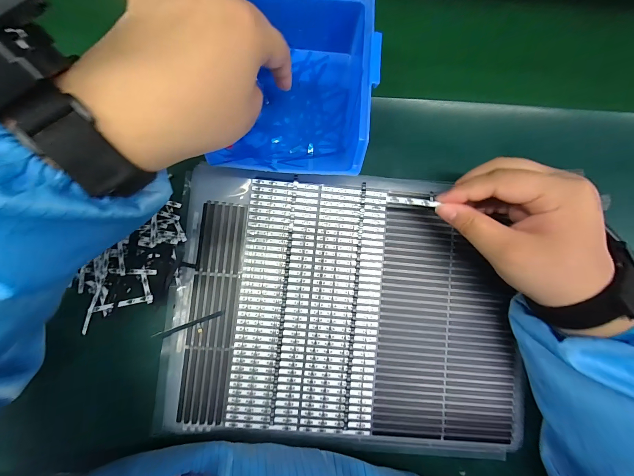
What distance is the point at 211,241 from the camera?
0.252m

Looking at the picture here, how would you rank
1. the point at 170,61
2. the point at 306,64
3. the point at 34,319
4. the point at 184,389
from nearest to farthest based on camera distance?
the point at 170,61, the point at 34,319, the point at 184,389, the point at 306,64

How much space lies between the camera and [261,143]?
0.264 m

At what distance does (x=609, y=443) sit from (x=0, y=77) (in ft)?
1.284

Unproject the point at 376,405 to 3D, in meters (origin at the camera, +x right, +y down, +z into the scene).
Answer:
(0.052, 0.145, 0.250)

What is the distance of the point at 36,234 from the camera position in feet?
0.425

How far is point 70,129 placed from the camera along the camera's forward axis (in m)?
0.120

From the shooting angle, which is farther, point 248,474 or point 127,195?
point 248,474

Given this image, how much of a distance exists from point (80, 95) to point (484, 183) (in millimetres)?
237

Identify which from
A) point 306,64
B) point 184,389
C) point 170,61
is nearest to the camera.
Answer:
point 170,61

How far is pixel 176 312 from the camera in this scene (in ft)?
0.813

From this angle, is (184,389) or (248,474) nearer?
(248,474)

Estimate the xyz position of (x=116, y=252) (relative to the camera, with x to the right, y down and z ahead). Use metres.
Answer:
(-0.171, 0.012, 0.246)

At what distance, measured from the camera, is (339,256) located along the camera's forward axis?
0.848ft

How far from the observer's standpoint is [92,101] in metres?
0.125

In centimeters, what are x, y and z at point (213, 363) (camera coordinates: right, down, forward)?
(-8.8, 10.6, 24.4)

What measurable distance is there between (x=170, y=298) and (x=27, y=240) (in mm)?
135

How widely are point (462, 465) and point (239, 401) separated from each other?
203mm

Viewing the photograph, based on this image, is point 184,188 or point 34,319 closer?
point 34,319

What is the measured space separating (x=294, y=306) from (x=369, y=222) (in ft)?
0.332

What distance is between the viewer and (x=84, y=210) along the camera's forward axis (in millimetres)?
121

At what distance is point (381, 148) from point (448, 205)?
0.090 metres

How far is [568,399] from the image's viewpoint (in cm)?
21.6
